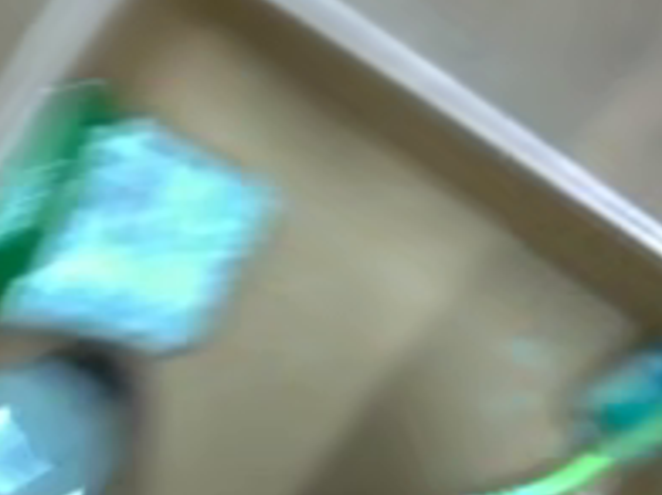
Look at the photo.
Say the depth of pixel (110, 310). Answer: Its depth is about 27.9 centimeters.
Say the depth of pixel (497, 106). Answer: Its depth is about 34.6 centimeters.
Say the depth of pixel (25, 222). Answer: Its depth is about 25.3 centimeters.
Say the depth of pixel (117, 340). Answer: Its depth is about 33.9 centimeters.
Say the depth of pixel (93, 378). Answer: Its depth is about 33.8 centimeters.
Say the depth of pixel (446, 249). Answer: Its depth is about 34.4 centimeters.
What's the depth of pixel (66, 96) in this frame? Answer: Its depth is about 25.2 centimeters.
